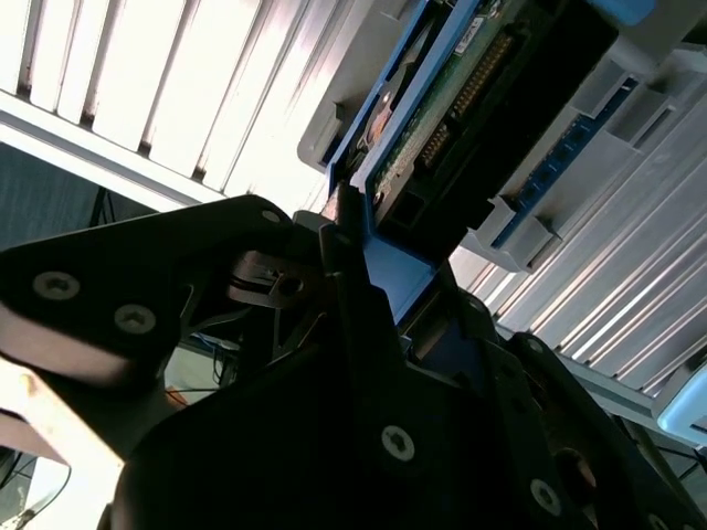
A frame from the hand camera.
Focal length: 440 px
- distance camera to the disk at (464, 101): 0.109 m
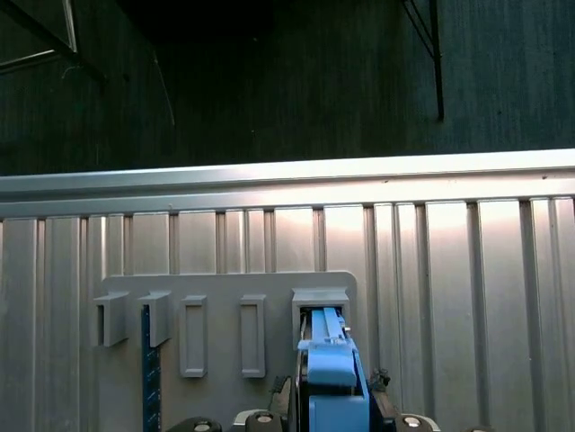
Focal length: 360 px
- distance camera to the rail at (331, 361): 0.137 m
